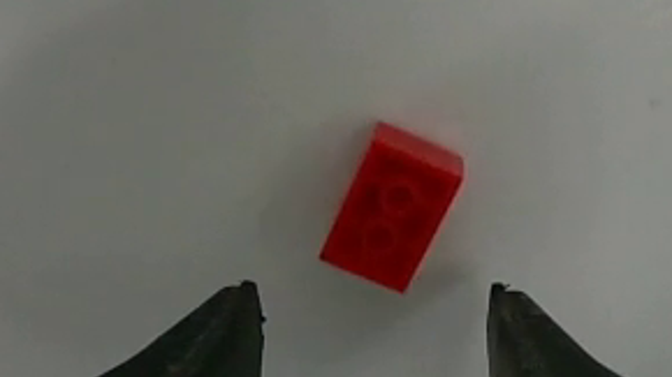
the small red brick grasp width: 1.6 cm
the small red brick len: 2.5 cm
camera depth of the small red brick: 14.7 cm
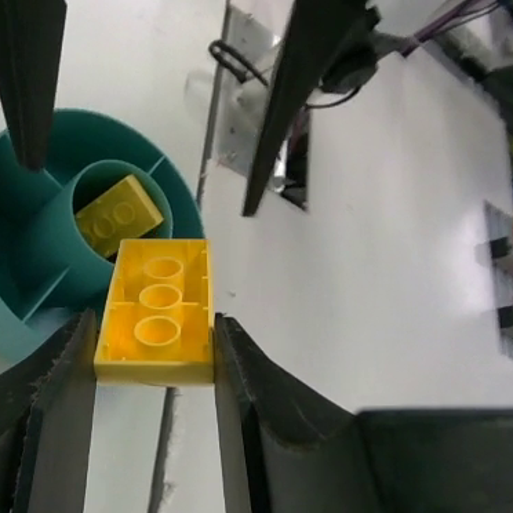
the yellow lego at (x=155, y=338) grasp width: 3.1 cm
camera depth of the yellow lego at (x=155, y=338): 15.0 cm
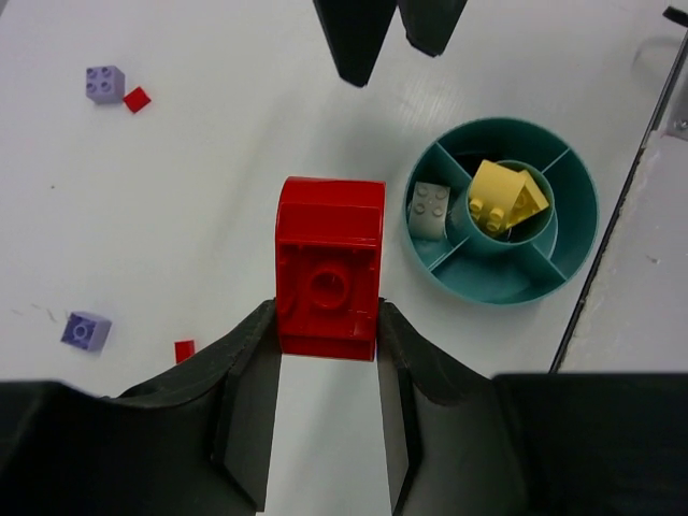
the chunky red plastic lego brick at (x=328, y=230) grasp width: 3.1 cm
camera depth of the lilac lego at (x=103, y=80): 43.7 cm
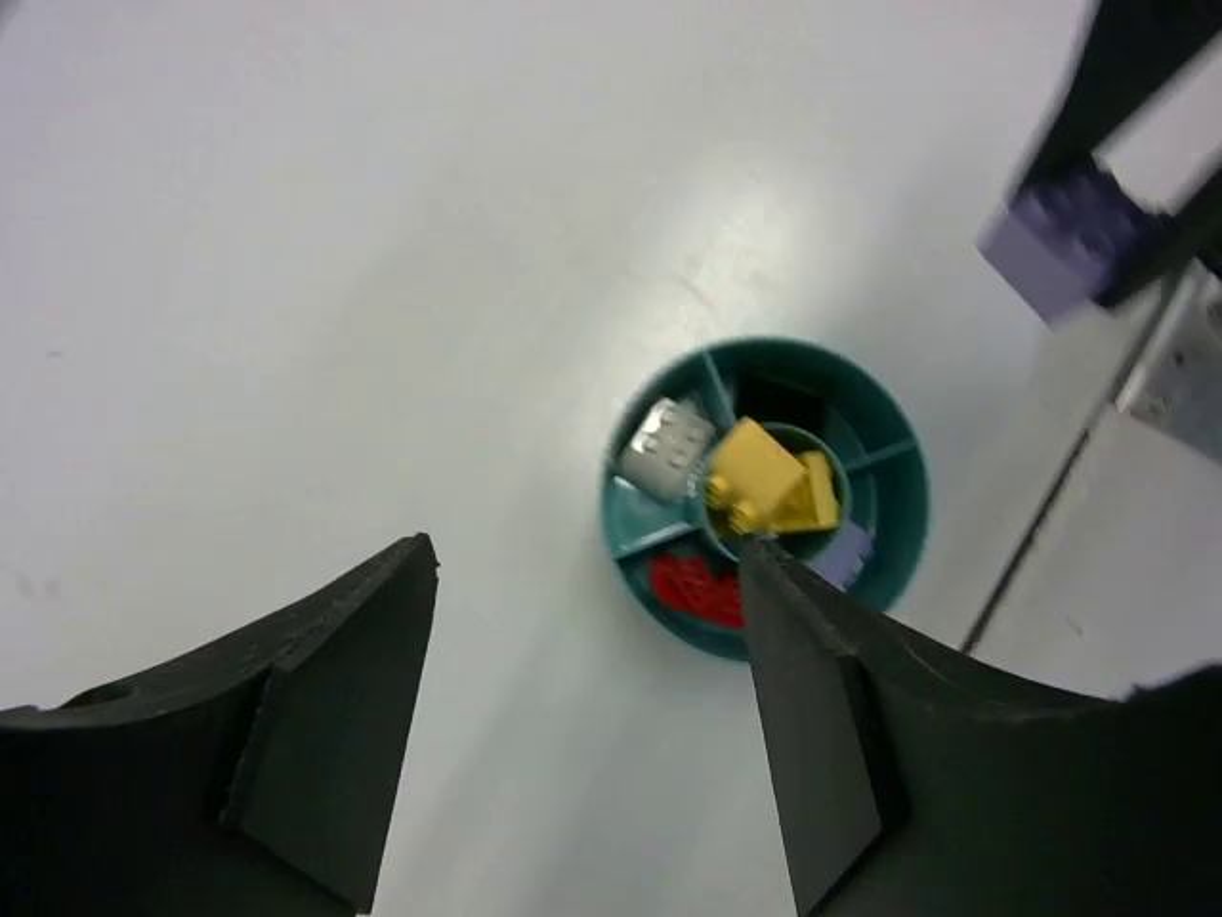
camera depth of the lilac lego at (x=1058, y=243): 19.6 cm
